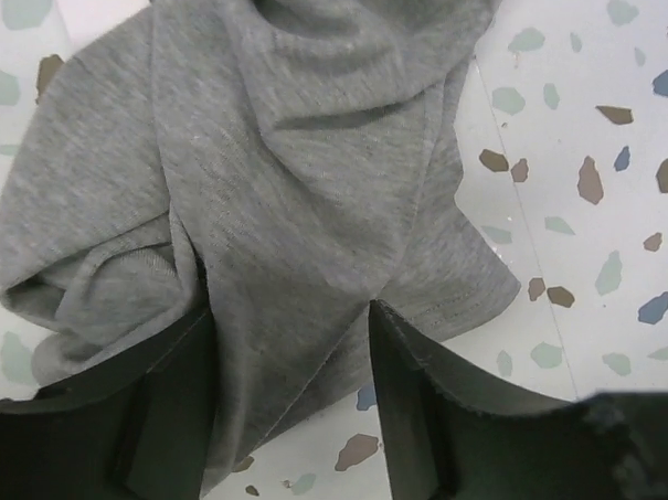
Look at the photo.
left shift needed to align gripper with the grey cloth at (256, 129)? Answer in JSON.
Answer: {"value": true}
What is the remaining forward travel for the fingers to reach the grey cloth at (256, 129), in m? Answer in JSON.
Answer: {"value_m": 0.03}
